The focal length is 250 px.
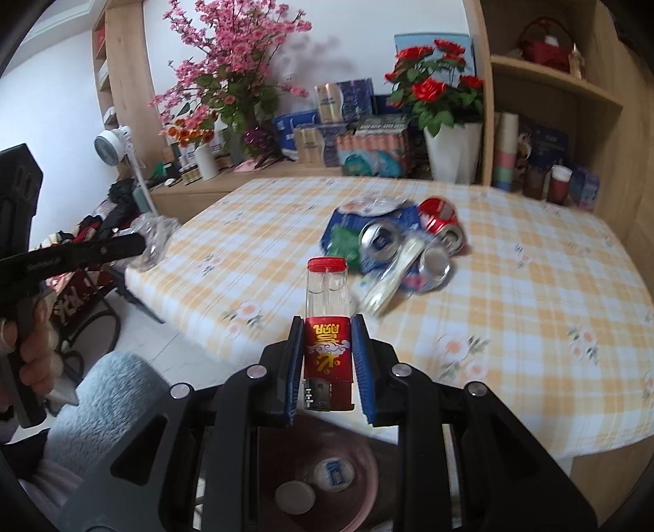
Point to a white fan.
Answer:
(115,143)

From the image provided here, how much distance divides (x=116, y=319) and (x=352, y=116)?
5.158 ft

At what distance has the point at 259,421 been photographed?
0.205 feet

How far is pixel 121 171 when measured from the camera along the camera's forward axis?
1366mm

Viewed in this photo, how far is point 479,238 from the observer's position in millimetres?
383

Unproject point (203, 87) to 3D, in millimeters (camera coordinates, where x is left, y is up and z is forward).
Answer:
(558, 784, 828)

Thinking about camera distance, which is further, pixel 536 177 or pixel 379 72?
pixel 379 72

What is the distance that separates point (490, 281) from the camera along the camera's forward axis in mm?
303

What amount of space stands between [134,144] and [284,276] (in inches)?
78.81

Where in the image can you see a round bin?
(360, 471)

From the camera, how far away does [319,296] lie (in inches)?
5.06

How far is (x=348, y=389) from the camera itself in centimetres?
10.4

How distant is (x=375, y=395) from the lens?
2.68 inches

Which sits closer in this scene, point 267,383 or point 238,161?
point 267,383

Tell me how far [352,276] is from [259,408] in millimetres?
301

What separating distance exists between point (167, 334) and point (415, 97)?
1.294m

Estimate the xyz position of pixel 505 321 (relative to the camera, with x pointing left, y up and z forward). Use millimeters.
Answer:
(-217, -73, 246)

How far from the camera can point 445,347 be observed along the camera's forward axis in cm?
24.3

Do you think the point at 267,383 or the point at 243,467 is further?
the point at 267,383
